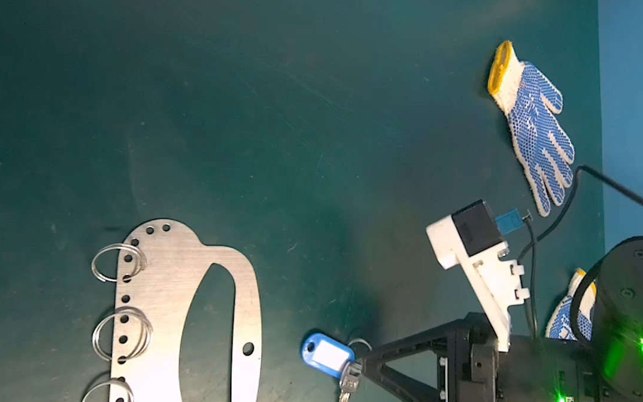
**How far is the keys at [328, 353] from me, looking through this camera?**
Around 29.6 centimeters.

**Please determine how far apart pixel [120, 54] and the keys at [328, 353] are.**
Roughly 22.1 centimeters.

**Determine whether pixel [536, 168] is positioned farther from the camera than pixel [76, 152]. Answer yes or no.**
yes

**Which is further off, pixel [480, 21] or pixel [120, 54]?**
Pixel [480, 21], I'd say.

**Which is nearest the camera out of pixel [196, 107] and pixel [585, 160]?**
Pixel [196, 107] is in front.

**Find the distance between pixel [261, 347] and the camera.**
Around 27.6 centimeters.

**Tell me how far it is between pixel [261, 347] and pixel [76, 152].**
Roughly 15.1 centimeters in a straight line.

